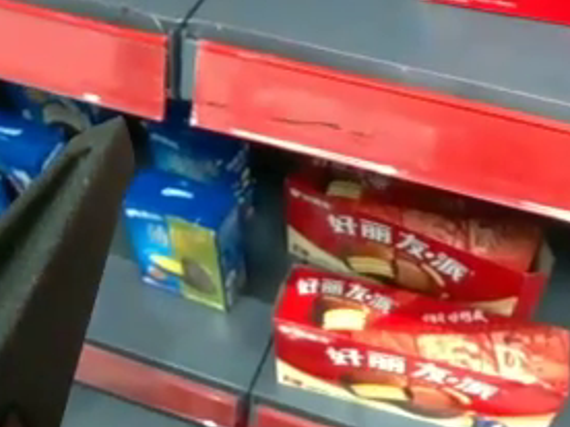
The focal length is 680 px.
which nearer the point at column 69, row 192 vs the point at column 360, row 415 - the point at column 69, row 192
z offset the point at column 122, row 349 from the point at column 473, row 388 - 13.0 cm
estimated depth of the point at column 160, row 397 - 68.5 cm
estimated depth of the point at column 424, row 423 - 61.2 cm
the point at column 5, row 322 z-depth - 8.2 cm
